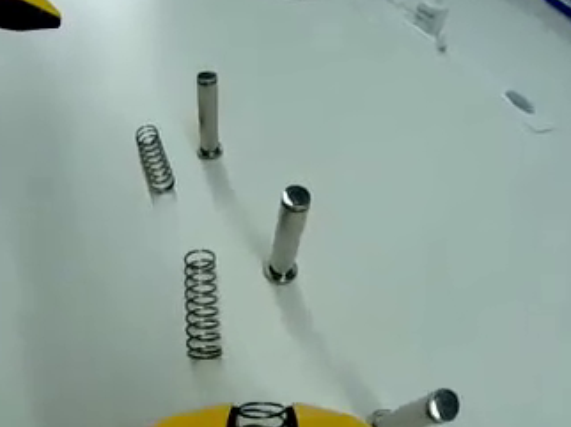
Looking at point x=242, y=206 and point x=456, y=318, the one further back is point x=242, y=206.
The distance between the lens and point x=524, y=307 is 19 cm.
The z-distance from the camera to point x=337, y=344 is 17 cm.
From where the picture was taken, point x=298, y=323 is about 17 cm away.
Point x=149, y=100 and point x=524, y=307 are 30 cm apart.
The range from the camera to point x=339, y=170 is 24 cm.
